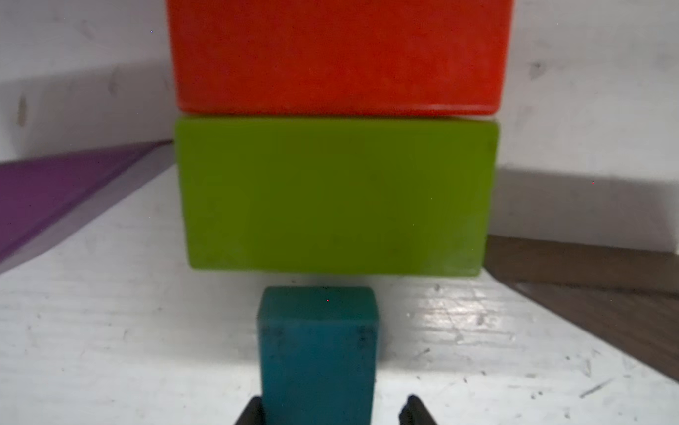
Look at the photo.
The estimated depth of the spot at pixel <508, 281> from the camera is 2.7 inches.
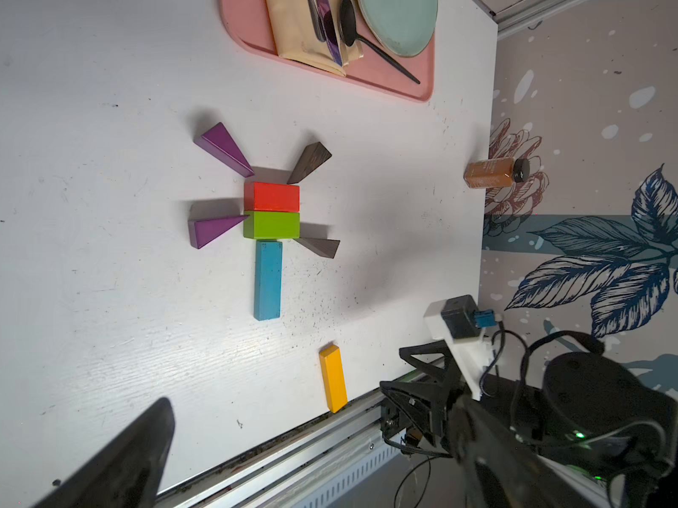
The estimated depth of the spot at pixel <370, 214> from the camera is 18.5 inches.
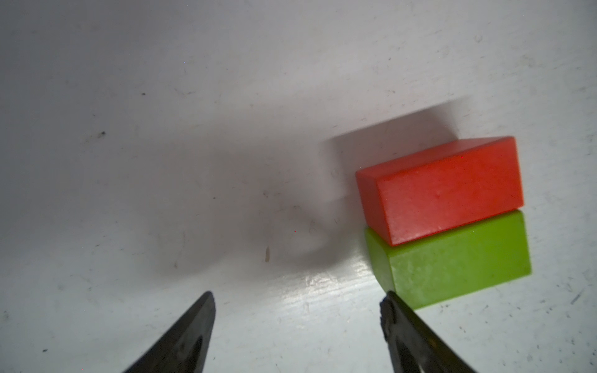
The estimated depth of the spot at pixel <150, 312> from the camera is 4.8 inches.
